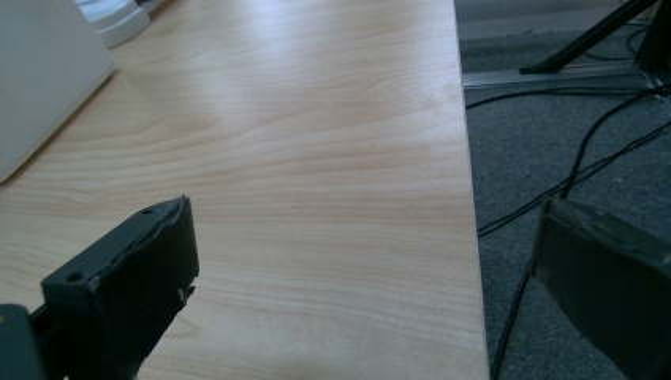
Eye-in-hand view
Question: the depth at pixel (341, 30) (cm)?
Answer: About 27.3 cm.

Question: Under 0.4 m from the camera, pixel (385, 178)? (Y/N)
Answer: Y.

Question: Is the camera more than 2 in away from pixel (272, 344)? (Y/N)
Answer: Y.

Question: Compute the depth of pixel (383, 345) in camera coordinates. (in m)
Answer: About 0.111 m.

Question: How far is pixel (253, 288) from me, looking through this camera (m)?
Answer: About 0.135 m.

